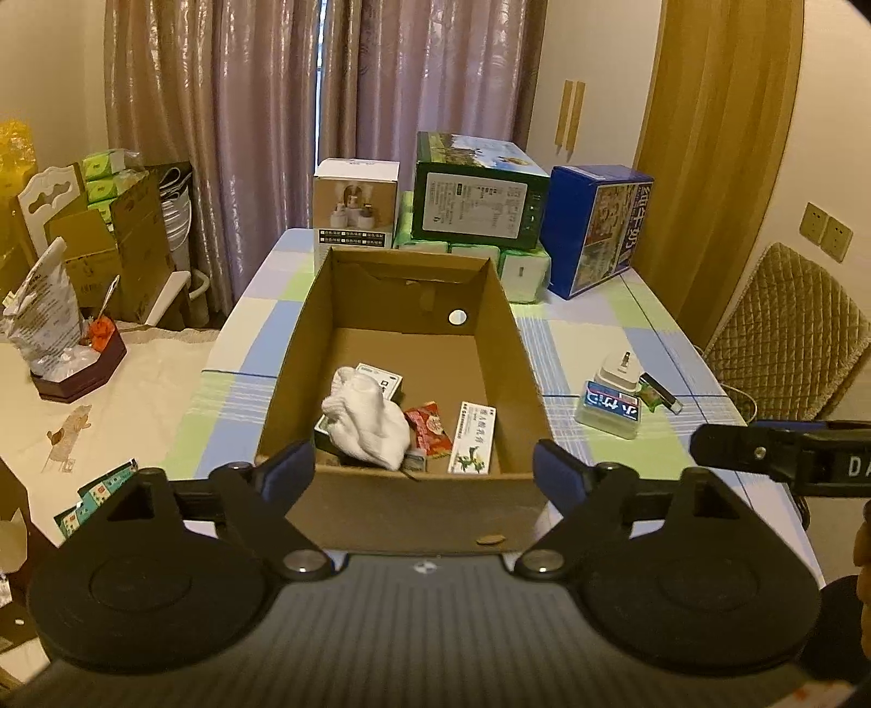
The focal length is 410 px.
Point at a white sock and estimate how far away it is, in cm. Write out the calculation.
Pixel: (366, 416)
Opposite edges: (323, 400), (410, 437)
Apparent size = sqrt((410 - 323)^2 + (437 - 400)^2) = 95 px
Real size ≈ 9.1 cm
Distance from the camera = focal length * real size / apparent size = 410 * 9.1 / 95 = 39.3 cm
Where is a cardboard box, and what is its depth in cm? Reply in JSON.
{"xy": [514, 348], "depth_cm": 39.7}
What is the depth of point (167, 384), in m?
0.801
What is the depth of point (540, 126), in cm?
128.1
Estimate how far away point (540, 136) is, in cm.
128.9
